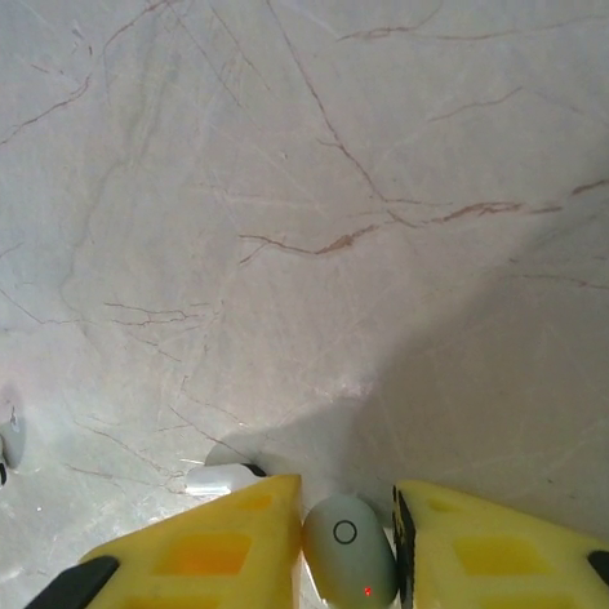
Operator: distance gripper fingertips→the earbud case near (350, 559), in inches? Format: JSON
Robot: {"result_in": 0.4}
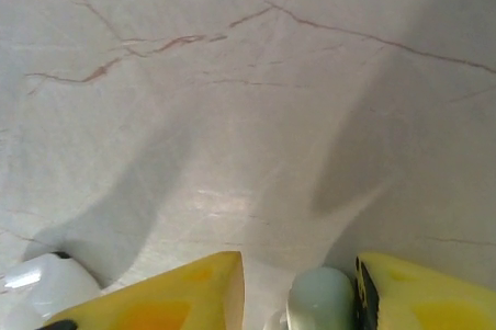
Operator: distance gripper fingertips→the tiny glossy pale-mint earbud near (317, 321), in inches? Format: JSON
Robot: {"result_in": 0.4}
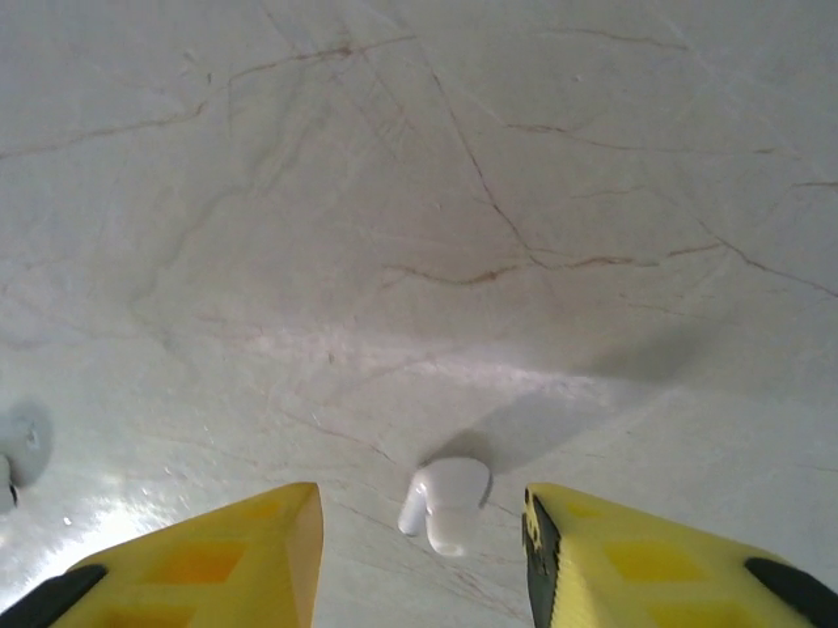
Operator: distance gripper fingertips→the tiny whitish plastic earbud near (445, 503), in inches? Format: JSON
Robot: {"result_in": 1.4}
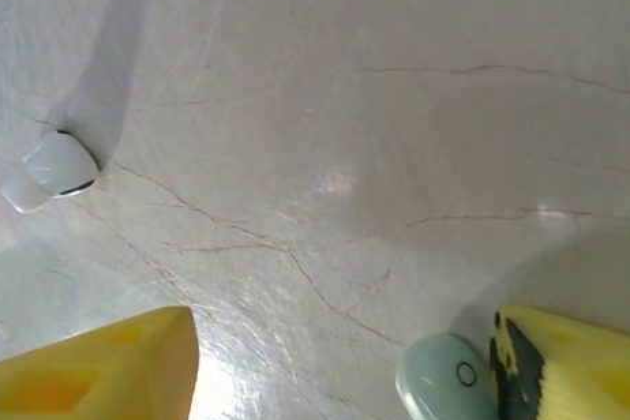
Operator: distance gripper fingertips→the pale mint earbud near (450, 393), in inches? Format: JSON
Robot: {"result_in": 0.8}
